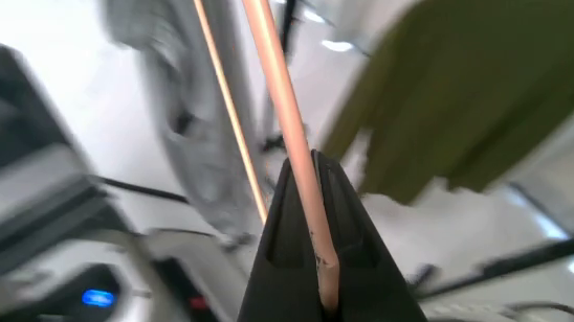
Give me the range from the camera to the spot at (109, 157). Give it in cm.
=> Roughly 117.0cm from the viewpoint.
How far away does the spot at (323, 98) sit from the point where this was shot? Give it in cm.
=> 148.7cm or so.
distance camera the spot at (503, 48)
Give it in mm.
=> 472mm or so.
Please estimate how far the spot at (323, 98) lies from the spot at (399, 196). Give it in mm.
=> Roughly 774mm in a straight line.
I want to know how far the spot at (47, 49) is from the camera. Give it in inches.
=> I'd estimate 53.1in.
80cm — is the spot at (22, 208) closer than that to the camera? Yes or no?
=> Yes
